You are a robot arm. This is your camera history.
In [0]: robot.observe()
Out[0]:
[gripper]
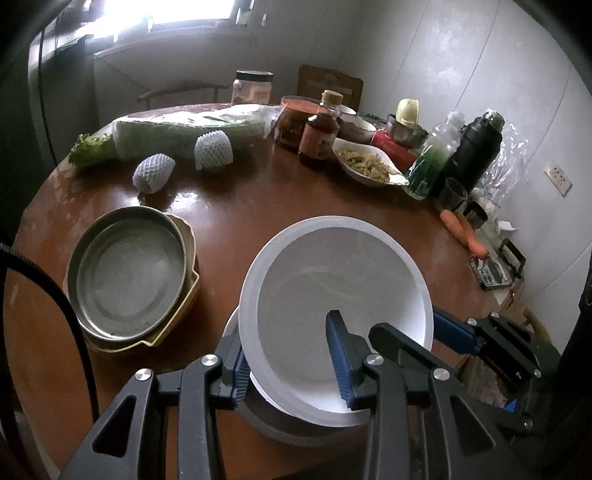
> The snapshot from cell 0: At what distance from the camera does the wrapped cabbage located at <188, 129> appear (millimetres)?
295
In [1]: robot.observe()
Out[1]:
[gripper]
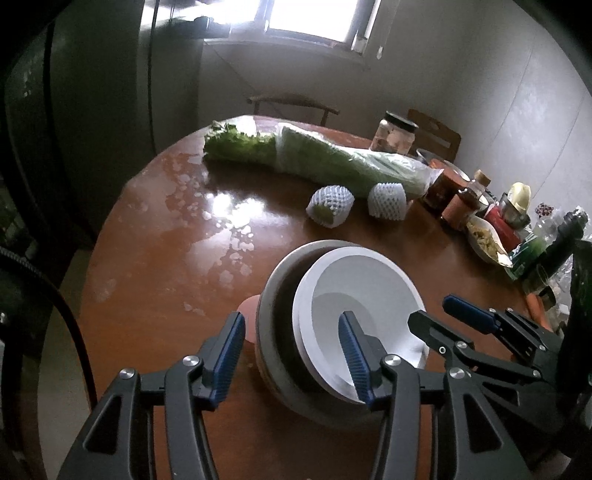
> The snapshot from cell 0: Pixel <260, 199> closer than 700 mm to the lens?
yes
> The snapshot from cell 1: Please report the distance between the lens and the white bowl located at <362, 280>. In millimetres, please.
175
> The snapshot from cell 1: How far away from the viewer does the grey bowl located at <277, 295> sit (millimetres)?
140
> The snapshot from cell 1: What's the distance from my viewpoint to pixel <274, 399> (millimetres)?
168
